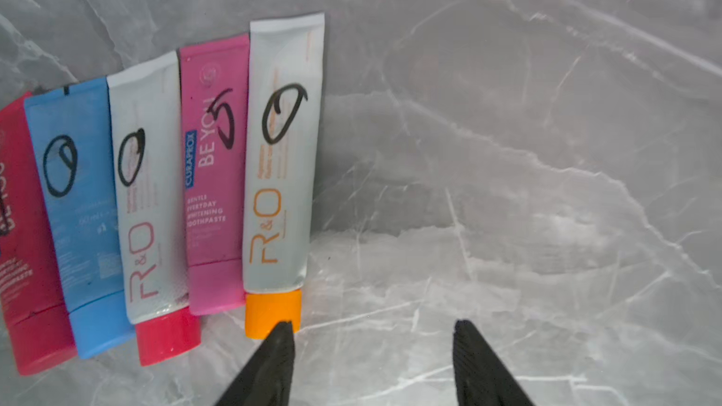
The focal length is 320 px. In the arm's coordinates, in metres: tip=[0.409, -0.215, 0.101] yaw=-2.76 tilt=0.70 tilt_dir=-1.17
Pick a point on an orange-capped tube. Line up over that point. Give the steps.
Orange-capped tube: pixel (279, 167)
Spot straight below the gripper: (383, 289)
Error right in the picture ≈ -0.054 m
Error up in the picture ≈ 0.061 m
Picture right, in the arm's axes = (cos(yaw), sin(yaw)) = (cos(-2.76), sin(-2.76)) = (-0.928, -0.372)
Picture up, in the arm's axes = (-sin(yaw), cos(yaw)) = (0.372, -0.928)
Move = error right × picture right + error up × picture up = -0.054 × (-0.928, -0.372) + 0.061 × (0.372, -0.928) = (0.073, -0.037) m
New position = tip + move = (0.409, -0.215) + (0.073, -0.037) = (0.482, -0.252) m
Distance to move = √(0.073² + (-0.037)²) = 0.082 m
Lined up to begin with (within 0.02 m)? 0.082 ≥ 0.02, so no
